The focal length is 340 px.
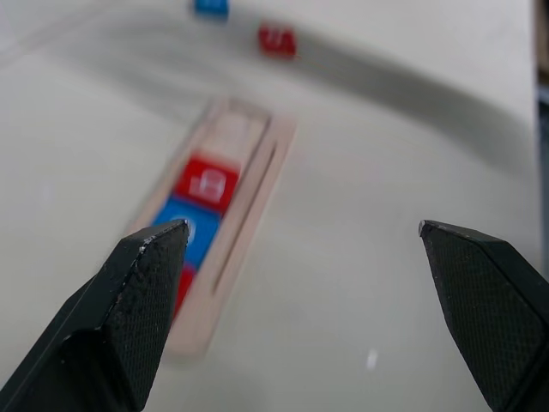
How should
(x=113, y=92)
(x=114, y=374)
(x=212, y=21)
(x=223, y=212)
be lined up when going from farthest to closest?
(x=212, y=21) > (x=113, y=92) > (x=223, y=212) > (x=114, y=374)

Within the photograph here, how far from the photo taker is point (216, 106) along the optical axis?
0.790 ft

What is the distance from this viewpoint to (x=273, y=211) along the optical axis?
0.202 meters

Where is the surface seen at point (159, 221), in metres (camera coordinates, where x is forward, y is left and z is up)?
(0.181, 0.062, -0.007)

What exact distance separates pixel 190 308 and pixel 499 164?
248mm

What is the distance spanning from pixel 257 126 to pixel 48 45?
161 mm

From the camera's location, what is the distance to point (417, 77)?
304 millimetres

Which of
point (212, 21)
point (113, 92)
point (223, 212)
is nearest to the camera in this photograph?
point (223, 212)

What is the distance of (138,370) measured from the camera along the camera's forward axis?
0.067m

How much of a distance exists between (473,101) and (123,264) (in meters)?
0.328

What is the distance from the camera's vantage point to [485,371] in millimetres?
72

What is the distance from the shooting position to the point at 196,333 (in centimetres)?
15.2

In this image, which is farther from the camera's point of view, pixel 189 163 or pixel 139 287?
pixel 189 163

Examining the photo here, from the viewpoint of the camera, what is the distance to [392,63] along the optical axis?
309mm

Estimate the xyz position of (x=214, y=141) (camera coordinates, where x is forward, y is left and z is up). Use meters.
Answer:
(0.223, 0.039, 0.043)

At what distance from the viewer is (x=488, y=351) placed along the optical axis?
0.232 feet

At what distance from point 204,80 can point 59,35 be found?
11.1 cm

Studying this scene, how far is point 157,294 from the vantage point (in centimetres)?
7.7

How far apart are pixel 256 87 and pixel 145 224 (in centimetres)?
14.0

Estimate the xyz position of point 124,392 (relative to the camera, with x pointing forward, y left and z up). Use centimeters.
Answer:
(6.3, 2.8, -3.5)

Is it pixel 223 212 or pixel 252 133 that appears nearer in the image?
pixel 223 212

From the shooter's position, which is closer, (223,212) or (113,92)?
(223,212)
